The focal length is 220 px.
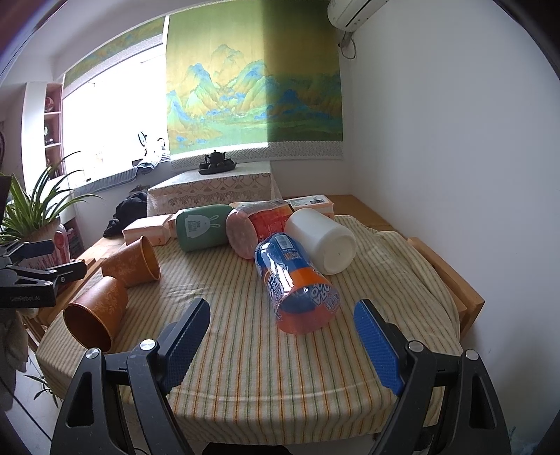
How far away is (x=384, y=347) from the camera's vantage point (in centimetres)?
7.4

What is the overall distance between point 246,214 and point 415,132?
1.027m

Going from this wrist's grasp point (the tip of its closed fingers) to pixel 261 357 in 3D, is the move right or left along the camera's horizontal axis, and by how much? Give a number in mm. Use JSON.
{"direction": "left", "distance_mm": 20}

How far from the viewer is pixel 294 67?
129.4 centimetres

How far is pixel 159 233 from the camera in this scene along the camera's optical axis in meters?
0.400

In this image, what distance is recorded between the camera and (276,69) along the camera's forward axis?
4.264 feet

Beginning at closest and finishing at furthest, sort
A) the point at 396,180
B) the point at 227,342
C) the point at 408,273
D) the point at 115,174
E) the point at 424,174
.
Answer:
the point at 227,342 → the point at 408,273 → the point at 424,174 → the point at 396,180 → the point at 115,174

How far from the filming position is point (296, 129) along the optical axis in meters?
1.558

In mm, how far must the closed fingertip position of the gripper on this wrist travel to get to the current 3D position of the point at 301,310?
73

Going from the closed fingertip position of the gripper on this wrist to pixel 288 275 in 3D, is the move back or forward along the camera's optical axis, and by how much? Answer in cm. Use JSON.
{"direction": "forward", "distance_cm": 7.5}

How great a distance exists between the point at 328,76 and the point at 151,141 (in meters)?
2.050

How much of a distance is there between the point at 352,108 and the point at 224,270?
69.48 inches

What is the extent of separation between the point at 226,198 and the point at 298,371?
1.017 meters

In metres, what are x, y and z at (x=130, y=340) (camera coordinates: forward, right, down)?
(0.189, -0.178, 0.116)

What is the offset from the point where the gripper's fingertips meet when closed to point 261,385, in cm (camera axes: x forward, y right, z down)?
(2.9, -1.8, 8.8)

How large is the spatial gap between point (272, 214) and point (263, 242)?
0.233ft

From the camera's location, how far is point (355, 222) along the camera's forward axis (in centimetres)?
45.4

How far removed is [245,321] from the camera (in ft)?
0.755

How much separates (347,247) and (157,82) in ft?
8.904

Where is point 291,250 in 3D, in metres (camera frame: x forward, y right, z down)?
(0.241, 0.012, 0.008)

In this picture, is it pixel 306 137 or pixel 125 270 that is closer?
pixel 125 270

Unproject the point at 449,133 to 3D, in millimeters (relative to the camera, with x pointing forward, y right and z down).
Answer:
(601, 697, -455)

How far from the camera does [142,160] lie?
1.551 meters

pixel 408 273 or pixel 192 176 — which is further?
pixel 192 176

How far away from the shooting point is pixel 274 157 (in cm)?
165.7

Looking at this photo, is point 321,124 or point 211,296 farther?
point 321,124

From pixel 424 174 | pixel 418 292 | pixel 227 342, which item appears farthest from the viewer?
pixel 424 174
